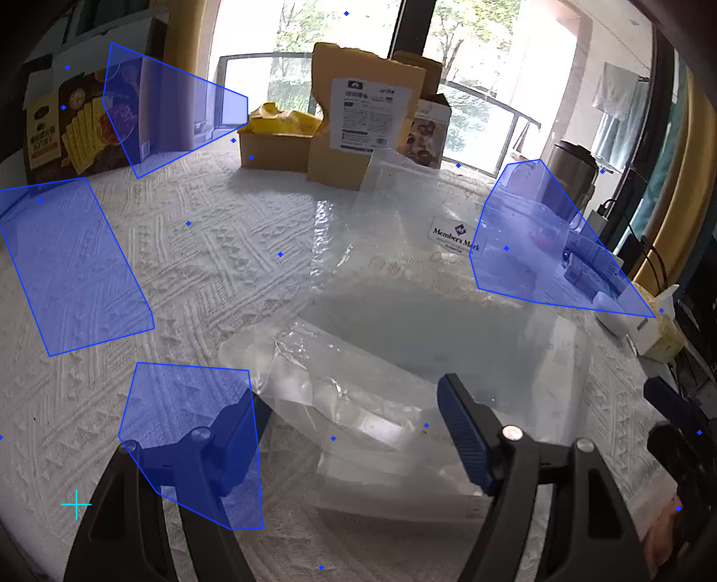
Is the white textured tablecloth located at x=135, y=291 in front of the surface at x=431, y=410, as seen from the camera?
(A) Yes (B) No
(B) No
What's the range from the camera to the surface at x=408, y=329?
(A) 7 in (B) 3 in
(A) 7 in
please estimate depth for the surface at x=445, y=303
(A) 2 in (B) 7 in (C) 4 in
(B) 7 in
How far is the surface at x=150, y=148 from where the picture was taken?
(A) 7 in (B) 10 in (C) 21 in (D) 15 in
(D) 15 in
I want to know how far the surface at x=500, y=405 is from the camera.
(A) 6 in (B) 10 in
(A) 6 in
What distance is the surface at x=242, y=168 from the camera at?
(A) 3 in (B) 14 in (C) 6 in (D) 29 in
(B) 14 in
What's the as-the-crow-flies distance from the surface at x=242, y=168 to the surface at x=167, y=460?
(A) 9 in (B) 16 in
(B) 16 in
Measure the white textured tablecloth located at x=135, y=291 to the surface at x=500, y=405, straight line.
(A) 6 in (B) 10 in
(B) 10 in
